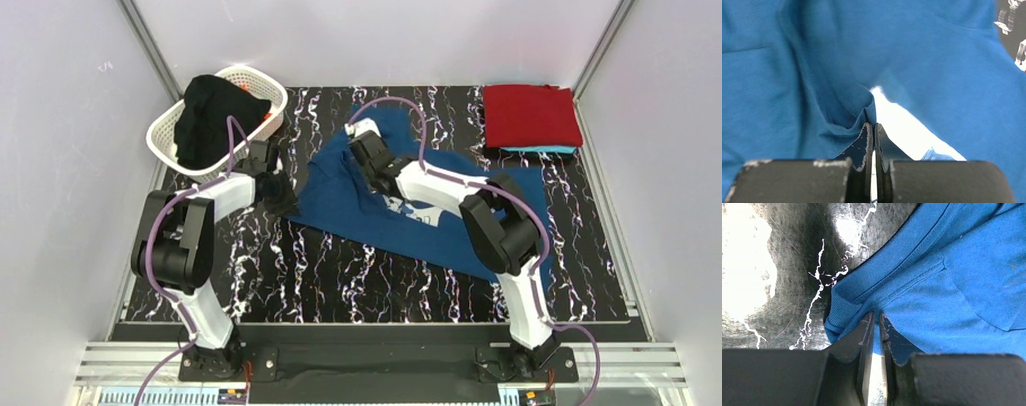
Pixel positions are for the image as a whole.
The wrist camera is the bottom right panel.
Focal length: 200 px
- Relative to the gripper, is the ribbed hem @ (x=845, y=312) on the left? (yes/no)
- Yes
